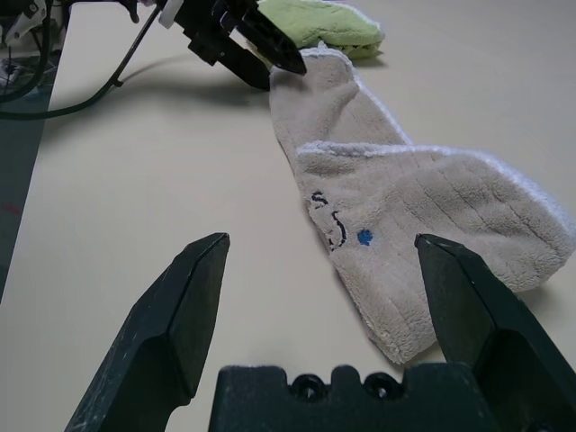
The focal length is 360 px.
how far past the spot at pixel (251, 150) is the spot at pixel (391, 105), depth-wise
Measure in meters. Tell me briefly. 0.083 meters.
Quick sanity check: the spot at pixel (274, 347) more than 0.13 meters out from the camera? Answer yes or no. yes
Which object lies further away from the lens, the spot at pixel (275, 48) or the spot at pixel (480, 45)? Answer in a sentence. The spot at pixel (480, 45), it's more distant.
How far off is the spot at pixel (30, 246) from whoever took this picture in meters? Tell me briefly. About 0.220 meters from the camera.
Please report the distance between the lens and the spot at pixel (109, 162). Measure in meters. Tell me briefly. 0.286 meters.
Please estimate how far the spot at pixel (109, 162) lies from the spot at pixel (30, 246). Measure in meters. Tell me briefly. Roughly 0.092 meters in a straight line.
